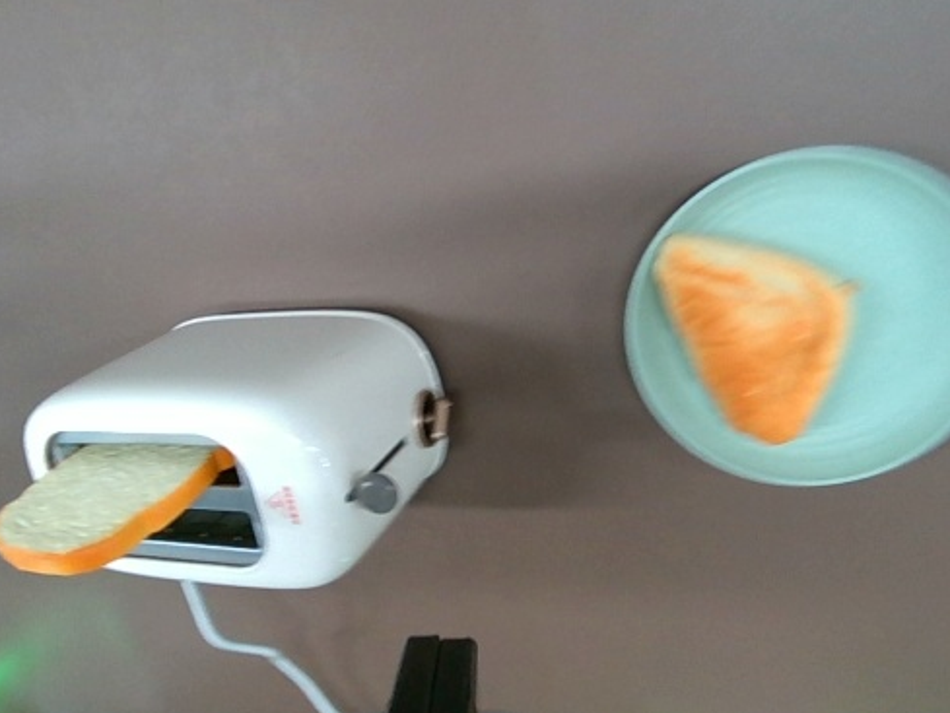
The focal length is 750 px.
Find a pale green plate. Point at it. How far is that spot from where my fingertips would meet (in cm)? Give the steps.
Where the fingertips would meet: pixel (447, 658), depth ≈ 15.5 cm
Pale green plate: pixel (877, 216), depth ≈ 40.3 cm
Forward = object depth - fingertip depth = 40.3 - 15.5 = 24.8 cm
Right of the fingertips ≈ 21.7 cm
Down from the fingertips ≈ -15.4 cm
Distance = √(forward² + right² + down²) = √(24.8² + 21.7² + (-15.4)²) = 36.4 cm
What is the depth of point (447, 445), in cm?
55.9
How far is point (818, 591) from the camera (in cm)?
51.2
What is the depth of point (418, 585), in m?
0.626
